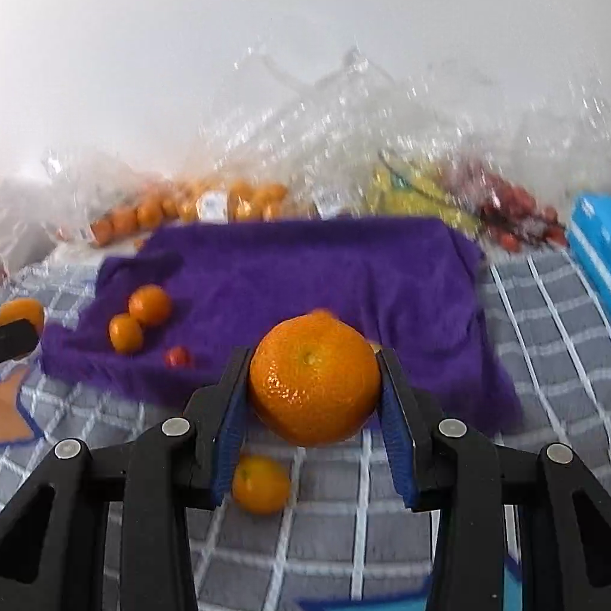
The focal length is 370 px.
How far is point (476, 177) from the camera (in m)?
0.354
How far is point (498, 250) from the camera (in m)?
0.350
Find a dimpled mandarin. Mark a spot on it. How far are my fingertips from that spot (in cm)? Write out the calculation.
Where the fingertips would meet: at (316, 365), depth ≈ 12.9 cm
Dimpled mandarin: at (315, 377), depth ≈ 9.7 cm
Forward = object depth - fingertip depth = 9.7 - 12.9 = -3.2 cm
Right of the fingertips ≈ -0.1 cm
Down from the fingertips ≈ -0.6 cm
Distance = √(forward² + right² + down²) = √((-3.2)² + (-0.1)² + (-0.6)²) = 3.3 cm
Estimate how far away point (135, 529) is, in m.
0.045
